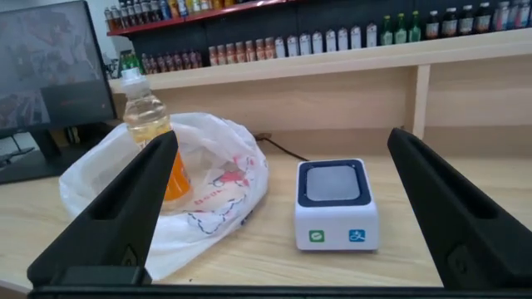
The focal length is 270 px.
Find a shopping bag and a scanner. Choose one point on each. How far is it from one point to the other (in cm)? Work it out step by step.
Shopping bag: at (208, 195), depth ≈ 48.4 cm
Scanner: at (332, 203), depth ≈ 32.4 cm
Gap in the image plane ≈ 18.2 cm
Depth gap = 48.4 - 32.4 = 16.0 cm
Total distance = sqrt(gap in the image plane^2 + depth gap^2) = sqrt(18.2^2 + 16.0^2) = 24.2 cm
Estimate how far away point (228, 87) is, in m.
0.68
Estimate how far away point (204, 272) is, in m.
0.34
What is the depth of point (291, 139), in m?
0.64
